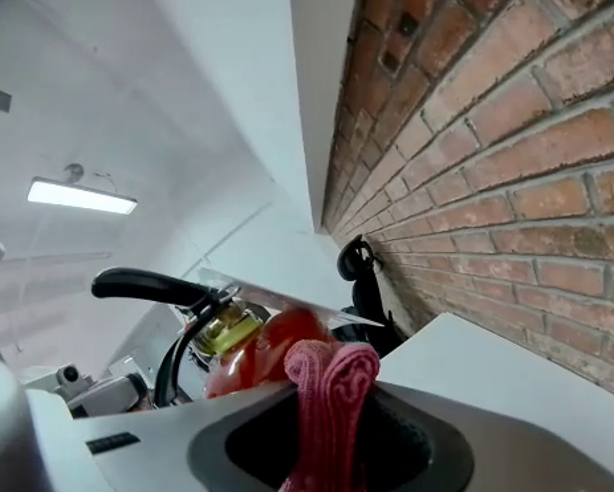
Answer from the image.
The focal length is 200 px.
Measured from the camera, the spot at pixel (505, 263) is 26.3cm away.
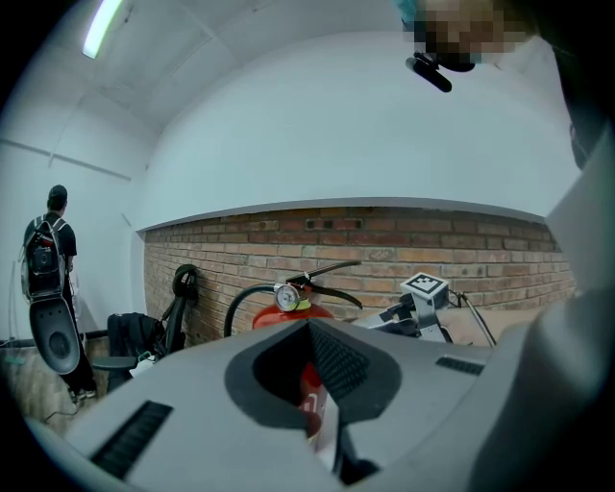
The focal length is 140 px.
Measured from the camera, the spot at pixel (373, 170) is 40.1cm away.
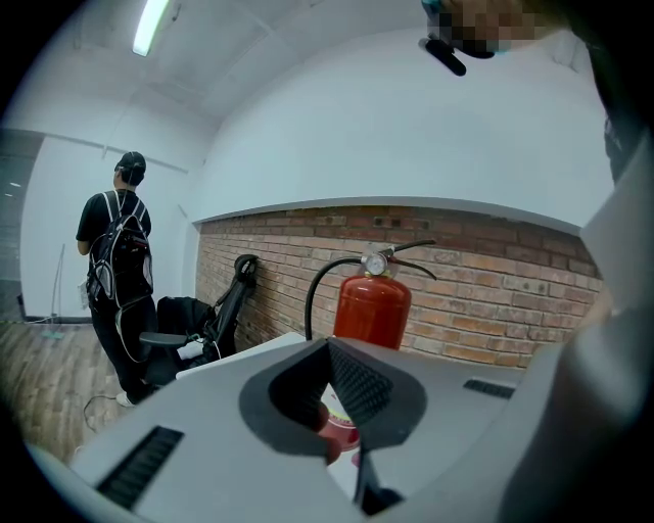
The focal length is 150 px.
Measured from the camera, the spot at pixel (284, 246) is 91.9cm away.
